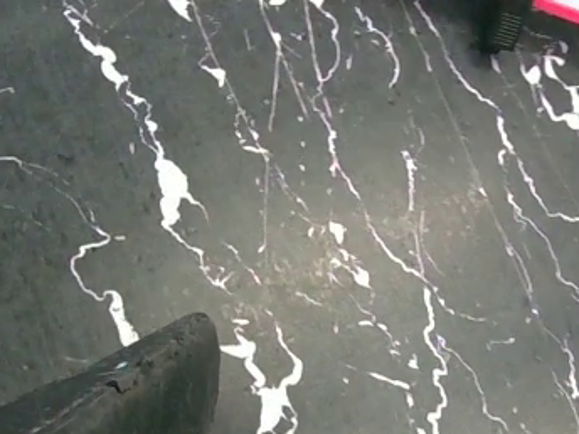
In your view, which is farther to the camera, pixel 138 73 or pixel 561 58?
pixel 561 58

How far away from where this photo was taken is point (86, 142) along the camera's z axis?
308 mm

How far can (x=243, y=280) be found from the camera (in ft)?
0.990

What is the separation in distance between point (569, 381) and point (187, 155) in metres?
0.190

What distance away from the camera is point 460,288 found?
12.19 inches

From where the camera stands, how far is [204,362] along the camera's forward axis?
0.474 ft

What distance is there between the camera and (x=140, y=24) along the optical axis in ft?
1.055

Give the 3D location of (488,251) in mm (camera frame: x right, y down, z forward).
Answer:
(89, 15, 315)

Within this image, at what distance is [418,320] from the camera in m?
0.305

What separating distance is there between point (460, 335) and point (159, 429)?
206 mm

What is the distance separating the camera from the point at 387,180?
1.041 feet

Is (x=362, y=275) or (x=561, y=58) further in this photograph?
(x=561, y=58)

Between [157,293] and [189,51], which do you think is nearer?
[157,293]

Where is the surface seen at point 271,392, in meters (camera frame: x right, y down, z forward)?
(-0.006, 0.070, 0.292)

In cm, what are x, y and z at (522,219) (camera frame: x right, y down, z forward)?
(10.6, 0.1, 32.0)

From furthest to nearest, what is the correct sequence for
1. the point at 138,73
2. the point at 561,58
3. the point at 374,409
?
the point at 561,58
the point at 138,73
the point at 374,409

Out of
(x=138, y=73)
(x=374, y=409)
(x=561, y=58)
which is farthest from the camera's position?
(x=561, y=58)

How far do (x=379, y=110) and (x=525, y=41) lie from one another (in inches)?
3.33

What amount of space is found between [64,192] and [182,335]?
0.595 feet

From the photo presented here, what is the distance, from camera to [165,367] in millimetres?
124

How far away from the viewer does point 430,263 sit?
31.1cm
